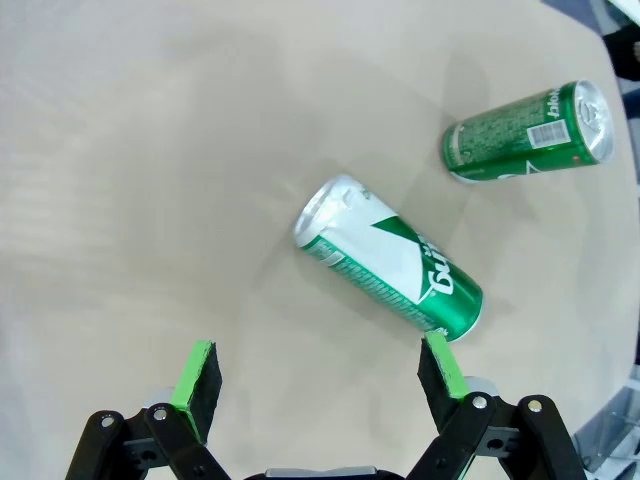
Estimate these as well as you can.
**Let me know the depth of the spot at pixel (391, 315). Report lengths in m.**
About 0.262 m.

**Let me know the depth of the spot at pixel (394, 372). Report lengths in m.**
About 0.264 m.

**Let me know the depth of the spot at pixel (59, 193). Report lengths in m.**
About 0.186 m.

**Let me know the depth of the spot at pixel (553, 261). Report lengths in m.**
About 0.324 m.

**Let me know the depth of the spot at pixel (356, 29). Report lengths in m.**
About 0.247 m.

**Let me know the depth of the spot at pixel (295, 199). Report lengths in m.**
About 0.236 m.

